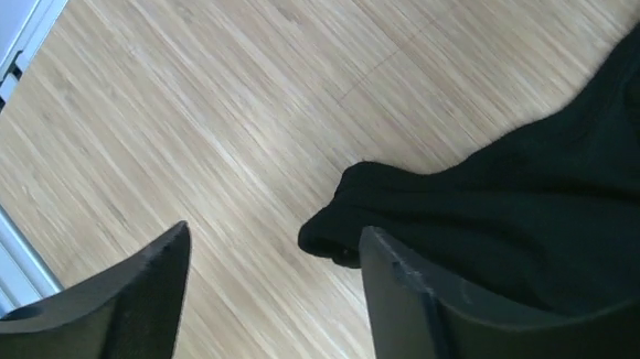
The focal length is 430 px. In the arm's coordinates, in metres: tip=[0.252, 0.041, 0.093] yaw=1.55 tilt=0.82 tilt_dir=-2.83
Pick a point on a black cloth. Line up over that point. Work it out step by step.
Black cloth: at (533, 218)
Going straight down, the gripper lands at: (330, 203)
Error right in the picture ≈ 0.094 m
Error up in the picture ≈ -0.002 m
Picture right, in the arm's axes = (cos(yaw), sin(yaw)) = (cos(1.55), sin(1.55)) = (0.021, 1.000)
Picture up, in the arm's axes = (-sin(yaw), cos(yaw)) = (-1.000, 0.021)
Move = error right × picture right + error up × picture up = 0.094 × (0.021, 1.000) + (-0.002) × (-1.000, 0.021) = (0.004, 0.094) m
New position = tip + move = (0.252, 0.041) + (0.004, 0.094) = (0.256, 0.135) m
Distance to move = √(0.004² + 0.094²) = 0.094 m
Already lined up (within 0.02 m)? 0.094 ≥ 0.02, so no
